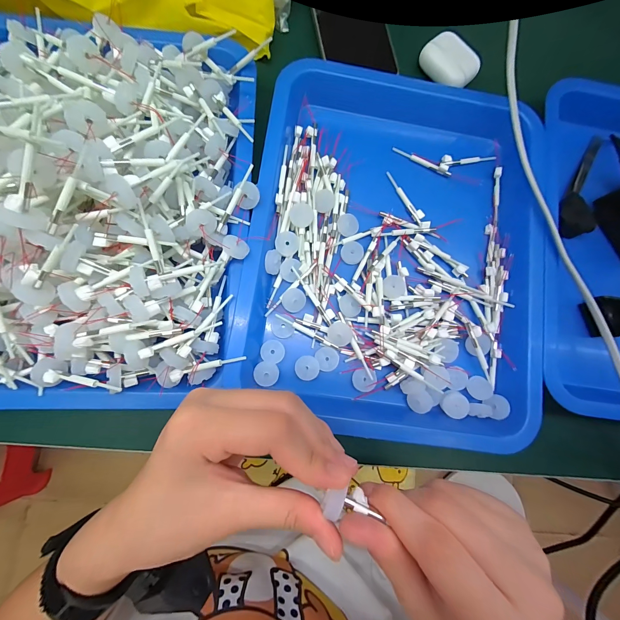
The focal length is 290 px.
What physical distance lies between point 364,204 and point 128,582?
0.34m

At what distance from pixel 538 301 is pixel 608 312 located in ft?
0.33

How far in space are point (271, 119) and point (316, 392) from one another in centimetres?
24.6

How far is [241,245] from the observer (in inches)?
9.11

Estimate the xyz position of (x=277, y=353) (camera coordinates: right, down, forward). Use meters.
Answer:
(-0.028, 0.038, 0.256)

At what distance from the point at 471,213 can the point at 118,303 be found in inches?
12.60

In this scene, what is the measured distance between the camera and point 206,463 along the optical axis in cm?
13.1

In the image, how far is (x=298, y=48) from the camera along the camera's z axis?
32.9 cm

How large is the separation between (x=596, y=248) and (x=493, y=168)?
5.35 inches

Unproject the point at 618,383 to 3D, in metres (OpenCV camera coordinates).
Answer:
(0.265, 0.063, 0.253)

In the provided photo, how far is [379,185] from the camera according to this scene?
0.955 feet

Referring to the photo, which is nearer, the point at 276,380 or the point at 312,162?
the point at 276,380

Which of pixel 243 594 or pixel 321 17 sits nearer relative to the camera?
pixel 243 594

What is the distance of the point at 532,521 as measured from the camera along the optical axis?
958 millimetres

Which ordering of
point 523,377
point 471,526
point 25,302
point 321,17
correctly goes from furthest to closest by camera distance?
point 321,17
point 523,377
point 25,302
point 471,526

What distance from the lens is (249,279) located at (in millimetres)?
240

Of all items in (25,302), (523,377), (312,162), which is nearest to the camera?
(25,302)

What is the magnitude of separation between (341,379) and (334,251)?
11.7cm

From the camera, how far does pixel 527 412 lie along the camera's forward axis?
0.799 ft

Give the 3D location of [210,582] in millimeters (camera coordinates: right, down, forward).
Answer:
(-67, 183, 198)

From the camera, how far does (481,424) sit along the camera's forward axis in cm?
25.6

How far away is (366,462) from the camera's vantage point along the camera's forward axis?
0.40 meters
